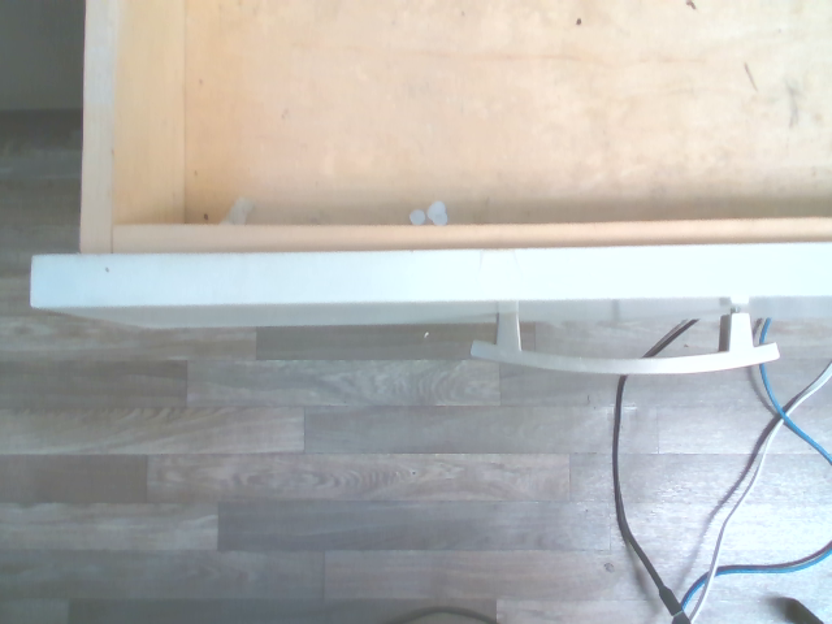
**Not the length, the width: how wide is the pale wood strip seen at <177, 477> (inches)?**
I'd say 2.4 in.

**How long is the pale wood strip seen at <177, 477> at its longest point (inches)?**
23.4 in or so.

**The pale wood strip seen at <177, 477> is how far from the camera (inches)?**
About 44.3 in from the camera.

